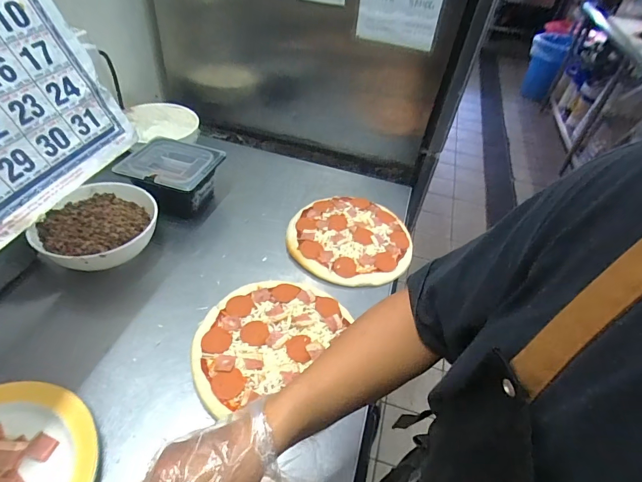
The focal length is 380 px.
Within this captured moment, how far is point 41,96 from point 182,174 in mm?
354

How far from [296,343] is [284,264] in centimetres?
19.8

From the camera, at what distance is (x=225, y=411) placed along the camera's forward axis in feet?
1.683

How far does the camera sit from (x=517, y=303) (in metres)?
0.268

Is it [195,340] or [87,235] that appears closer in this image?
[195,340]

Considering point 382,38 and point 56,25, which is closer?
point 56,25

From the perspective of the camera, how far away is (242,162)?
39.27 inches

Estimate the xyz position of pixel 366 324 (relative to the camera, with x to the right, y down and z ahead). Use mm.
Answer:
(47, 87, 400)

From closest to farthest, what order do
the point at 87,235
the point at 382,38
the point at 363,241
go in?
the point at 87,235 → the point at 363,241 → the point at 382,38

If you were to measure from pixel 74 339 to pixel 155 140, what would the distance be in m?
0.440

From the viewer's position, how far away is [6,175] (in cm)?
39.1

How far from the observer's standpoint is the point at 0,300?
0.620 meters

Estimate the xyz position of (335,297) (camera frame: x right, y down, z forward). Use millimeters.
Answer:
(26, 102, 691)

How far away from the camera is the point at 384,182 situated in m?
1.029

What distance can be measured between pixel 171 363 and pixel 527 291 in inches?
19.76

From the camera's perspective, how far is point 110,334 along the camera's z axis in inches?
28.68

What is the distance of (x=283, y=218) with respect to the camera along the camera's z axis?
0.859 m

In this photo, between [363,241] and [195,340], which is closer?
[195,340]

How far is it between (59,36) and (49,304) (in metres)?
0.446

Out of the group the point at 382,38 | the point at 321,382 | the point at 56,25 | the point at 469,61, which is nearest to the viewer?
the point at 321,382

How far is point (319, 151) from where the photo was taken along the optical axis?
3.548ft

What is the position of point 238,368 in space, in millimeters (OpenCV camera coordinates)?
(-118, 184, 552)

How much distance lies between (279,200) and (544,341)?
72.9 centimetres
